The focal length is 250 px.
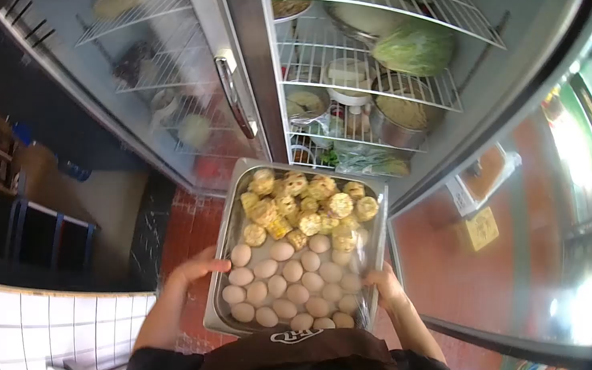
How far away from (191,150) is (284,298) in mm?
932

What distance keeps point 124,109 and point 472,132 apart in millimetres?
1118

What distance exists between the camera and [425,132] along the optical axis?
77.5 cm

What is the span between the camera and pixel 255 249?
1.619 ft

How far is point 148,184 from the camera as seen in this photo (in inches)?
60.76

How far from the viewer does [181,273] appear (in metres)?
0.412

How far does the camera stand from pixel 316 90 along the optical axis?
834 mm

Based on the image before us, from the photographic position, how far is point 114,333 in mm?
822

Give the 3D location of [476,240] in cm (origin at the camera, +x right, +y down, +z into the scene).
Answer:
(107.7, 30.5, 114.7)

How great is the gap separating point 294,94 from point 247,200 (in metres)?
0.502

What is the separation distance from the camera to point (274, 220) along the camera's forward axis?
47.7 cm

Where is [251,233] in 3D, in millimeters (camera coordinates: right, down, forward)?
(-86, 94, 469)

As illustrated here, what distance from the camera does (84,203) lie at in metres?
1.784

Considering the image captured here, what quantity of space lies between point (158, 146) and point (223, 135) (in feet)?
1.029

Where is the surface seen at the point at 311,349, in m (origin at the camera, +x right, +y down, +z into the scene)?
(0.022, 0.202, 0.254)

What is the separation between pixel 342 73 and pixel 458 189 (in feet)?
2.675

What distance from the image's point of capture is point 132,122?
773 mm

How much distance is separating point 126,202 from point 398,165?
5.954ft
